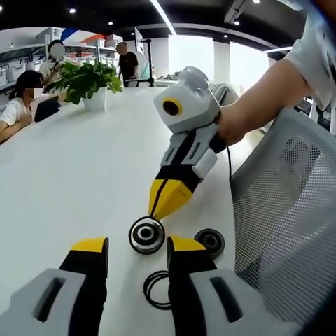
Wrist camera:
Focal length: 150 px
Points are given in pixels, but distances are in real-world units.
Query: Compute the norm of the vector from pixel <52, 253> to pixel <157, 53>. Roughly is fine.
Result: 520cm
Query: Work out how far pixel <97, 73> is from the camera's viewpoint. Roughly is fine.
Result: 55cm
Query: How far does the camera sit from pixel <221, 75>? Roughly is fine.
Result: 396cm
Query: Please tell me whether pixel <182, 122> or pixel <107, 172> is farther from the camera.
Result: pixel <107, 172>
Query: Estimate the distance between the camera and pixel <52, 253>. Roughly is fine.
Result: 13cm
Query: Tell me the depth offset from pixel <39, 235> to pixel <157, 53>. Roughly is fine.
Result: 356cm
